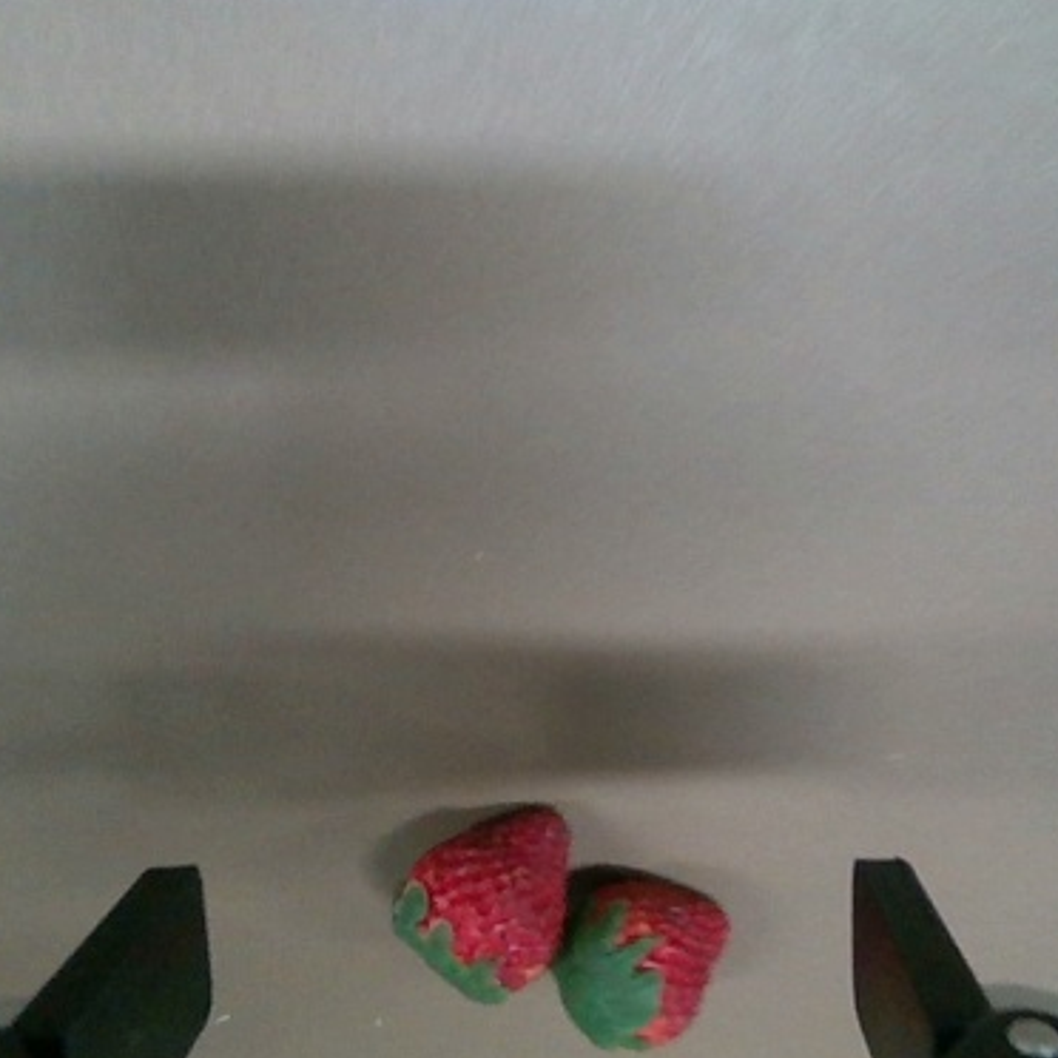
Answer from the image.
Compared to 70 mm, is the strawberry located at (479, 908) wider?
Options: Yes | No
Answer: No
What is the distance between the camera and the strawberry located at (479, 908)?
Options: 409 mm | 209 mm
Answer: 209 mm
